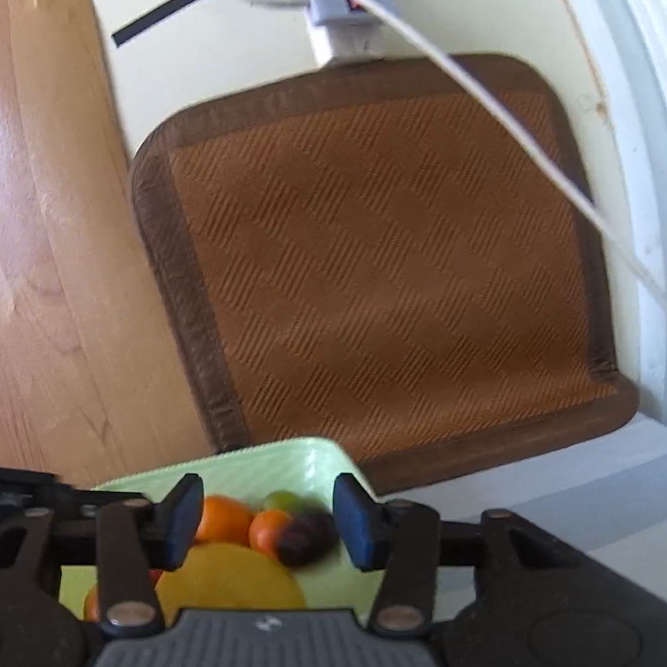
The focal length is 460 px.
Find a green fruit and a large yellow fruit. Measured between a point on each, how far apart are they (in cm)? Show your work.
Green fruit: pixel (280, 500), depth ≈ 25.8 cm
Large yellow fruit: pixel (219, 575), depth ≈ 15.3 cm
Difference in the image plane ≈ 2.5 cm
Depth difference = 25.8 - 15.3 = 10.5 cm
Total distance = √(difference in the image plane² + depth difference²) = √(2.5² + 10.5²) = 10.8 cm
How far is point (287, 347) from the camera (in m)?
0.350
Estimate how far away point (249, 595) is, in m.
0.146
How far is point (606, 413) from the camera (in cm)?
28.8
